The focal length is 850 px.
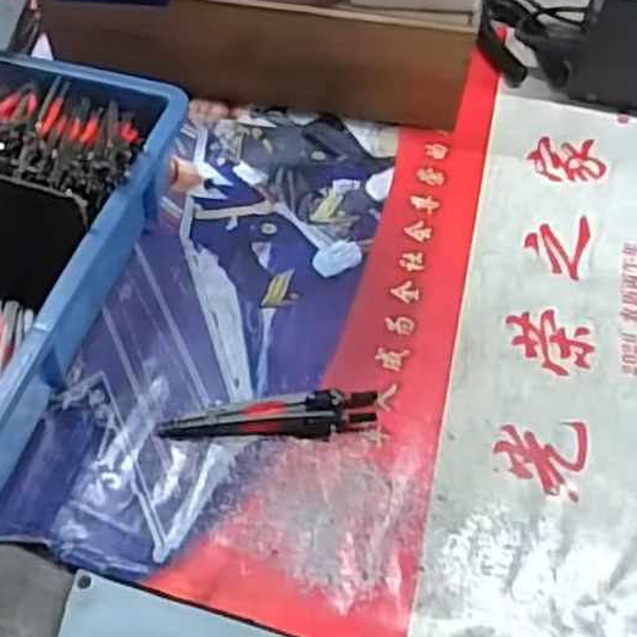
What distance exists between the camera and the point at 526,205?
64.8 cm

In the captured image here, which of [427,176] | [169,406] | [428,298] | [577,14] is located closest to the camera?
[169,406]

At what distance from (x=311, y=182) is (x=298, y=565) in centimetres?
29.0

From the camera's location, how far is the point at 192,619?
459 mm

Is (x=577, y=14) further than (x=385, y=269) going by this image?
Yes

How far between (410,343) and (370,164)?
0.163 m

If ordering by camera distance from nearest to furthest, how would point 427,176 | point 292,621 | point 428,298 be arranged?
1. point 292,621
2. point 428,298
3. point 427,176

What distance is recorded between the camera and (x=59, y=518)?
48.8 cm

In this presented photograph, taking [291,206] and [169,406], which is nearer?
[169,406]

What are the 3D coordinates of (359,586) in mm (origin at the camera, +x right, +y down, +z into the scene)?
(20, 144, 482)

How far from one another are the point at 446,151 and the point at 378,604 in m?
0.350

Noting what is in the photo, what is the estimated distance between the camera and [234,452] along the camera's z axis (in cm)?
52.1

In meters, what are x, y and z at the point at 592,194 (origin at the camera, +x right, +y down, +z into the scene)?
(0.197, -0.093, 0.653)

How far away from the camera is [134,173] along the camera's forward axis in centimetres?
53.9

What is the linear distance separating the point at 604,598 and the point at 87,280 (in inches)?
13.36

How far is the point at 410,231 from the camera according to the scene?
2.058ft

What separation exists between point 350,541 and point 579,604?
0.397 feet

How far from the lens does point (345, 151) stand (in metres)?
0.669

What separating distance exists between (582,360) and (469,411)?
8.4 centimetres

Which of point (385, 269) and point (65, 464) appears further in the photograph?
point (385, 269)

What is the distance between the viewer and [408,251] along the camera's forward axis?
61.6 centimetres

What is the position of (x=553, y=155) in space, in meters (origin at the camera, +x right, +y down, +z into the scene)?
(0.176, -0.126, 0.675)

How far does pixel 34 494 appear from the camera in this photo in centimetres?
49.3
